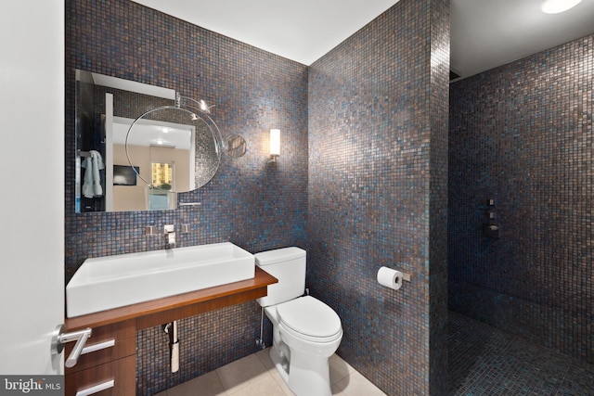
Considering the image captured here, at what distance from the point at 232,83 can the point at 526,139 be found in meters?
2.62

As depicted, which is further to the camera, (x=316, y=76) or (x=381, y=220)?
(x=316, y=76)

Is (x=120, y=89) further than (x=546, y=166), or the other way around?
(x=546, y=166)

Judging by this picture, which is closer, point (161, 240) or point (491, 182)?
point (161, 240)

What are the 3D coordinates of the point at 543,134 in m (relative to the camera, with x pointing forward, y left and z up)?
(2.04, -2.10, 0.55)

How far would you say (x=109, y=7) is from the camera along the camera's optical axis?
1.51m

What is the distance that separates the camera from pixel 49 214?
0.61m

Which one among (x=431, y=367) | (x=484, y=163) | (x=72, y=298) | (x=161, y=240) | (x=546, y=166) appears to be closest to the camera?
(x=72, y=298)

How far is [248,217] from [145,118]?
40.4 inches

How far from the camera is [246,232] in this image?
2.02 meters

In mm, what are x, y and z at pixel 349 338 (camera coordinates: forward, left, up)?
(1944, -426, -1137)

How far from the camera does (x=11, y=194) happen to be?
407 millimetres

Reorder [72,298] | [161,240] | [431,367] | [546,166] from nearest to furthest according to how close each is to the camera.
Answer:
1. [72,298]
2. [431,367]
3. [161,240]
4. [546,166]

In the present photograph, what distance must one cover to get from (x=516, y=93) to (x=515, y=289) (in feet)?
5.95

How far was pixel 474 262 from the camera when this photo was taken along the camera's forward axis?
2.51 metres

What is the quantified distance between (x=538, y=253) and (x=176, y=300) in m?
2.87

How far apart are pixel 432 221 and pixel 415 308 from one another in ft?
1.81

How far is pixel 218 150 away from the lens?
1.88 metres

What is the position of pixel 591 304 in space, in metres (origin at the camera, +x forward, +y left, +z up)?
(1.83, -2.25, -0.81)

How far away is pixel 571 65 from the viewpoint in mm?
1896

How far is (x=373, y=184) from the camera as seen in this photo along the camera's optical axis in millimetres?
1746

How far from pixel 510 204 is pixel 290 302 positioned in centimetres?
223

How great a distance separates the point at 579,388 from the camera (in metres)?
1.65
